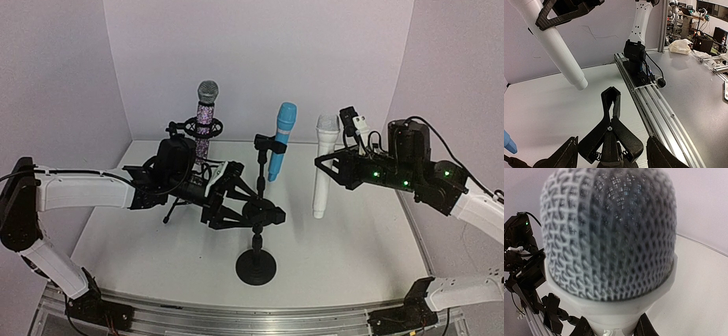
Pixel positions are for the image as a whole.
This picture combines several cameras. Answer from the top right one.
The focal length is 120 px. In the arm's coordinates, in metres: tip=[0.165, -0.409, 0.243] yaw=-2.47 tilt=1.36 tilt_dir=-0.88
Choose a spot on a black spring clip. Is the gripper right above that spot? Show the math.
Black spring clip: at (610, 129)
Where the gripper would land: (612, 143)
Error right in the picture ~ 0.000 m
Error up in the picture ~ 0.008 m
Picture right, in the arm's axes = (cos(yaw), sin(yaw)) = (cos(-2.47), sin(-2.47)) = (-0.783, -0.622)
Picture up, in the arm's axes = (-sin(yaw), cos(yaw)) = (0.622, -0.783)
Move = error right * picture right + error up * picture up = 0.000 * (-0.783, -0.622) + 0.008 * (0.622, -0.783) = (0.005, -0.006) m
New position = tip + move = (0.165, -0.409) + (0.005, -0.006) = (0.170, -0.415) m
Length of the move = sqrt(0.005**2 + (-0.006)**2) = 0.008 m
Lined up (within 0.02 m)? 0.008 < 0.02, so yes
